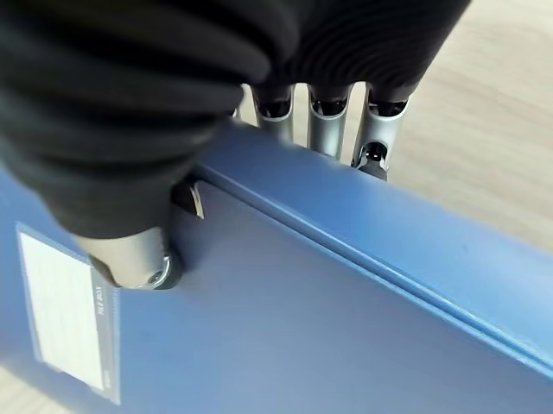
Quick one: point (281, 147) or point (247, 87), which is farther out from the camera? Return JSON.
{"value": "point (247, 87)"}
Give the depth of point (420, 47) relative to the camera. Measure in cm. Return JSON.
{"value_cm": 7}
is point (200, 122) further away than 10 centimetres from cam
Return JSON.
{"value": false}
